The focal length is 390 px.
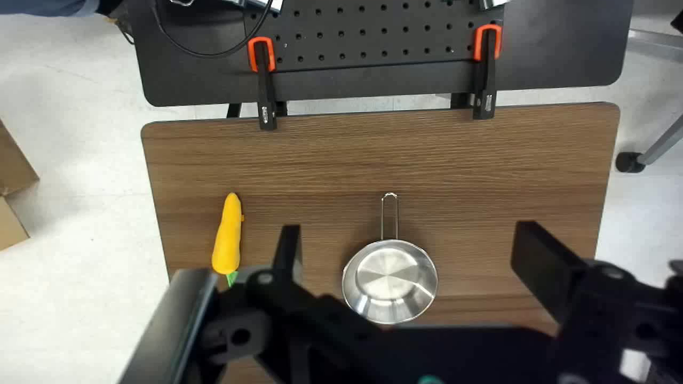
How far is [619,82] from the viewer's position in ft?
3.69

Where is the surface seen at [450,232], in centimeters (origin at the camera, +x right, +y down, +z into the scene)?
(15.6, 5.7, 56.9)

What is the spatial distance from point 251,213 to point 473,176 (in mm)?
313

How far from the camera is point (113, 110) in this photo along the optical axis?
3.892 feet

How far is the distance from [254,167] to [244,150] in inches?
1.03

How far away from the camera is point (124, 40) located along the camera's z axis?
1114mm

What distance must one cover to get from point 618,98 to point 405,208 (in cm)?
97.1

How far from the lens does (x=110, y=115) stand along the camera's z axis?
1.19 m

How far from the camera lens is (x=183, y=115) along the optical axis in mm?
1185

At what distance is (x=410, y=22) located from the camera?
44.6 cm

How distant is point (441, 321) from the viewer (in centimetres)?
61.7

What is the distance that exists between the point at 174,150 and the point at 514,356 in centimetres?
51.8

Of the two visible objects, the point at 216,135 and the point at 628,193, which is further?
the point at 628,193

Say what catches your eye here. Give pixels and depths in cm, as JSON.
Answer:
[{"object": "table", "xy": [427, 154], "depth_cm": 52.2}, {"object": "pan", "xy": [389, 282], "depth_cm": 57.6}, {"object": "carrot", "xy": [228, 237], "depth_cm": 51.6}]

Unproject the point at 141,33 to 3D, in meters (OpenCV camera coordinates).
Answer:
(-0.238, -0.189, 0.462)

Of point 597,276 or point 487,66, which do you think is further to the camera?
point 487,66

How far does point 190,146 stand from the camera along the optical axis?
0.52 meters

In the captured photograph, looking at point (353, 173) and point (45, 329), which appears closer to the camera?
point (353, 173)
